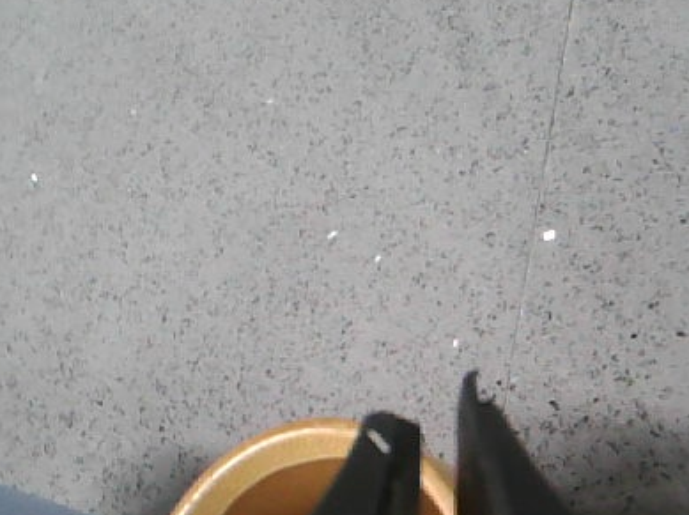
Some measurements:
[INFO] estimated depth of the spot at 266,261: 0.402 meters
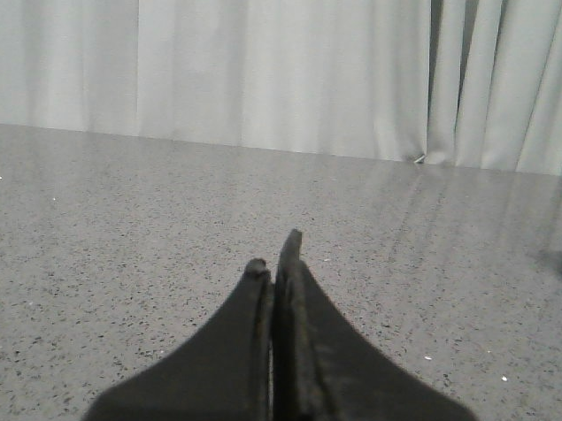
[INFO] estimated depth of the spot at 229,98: 0.754 meters
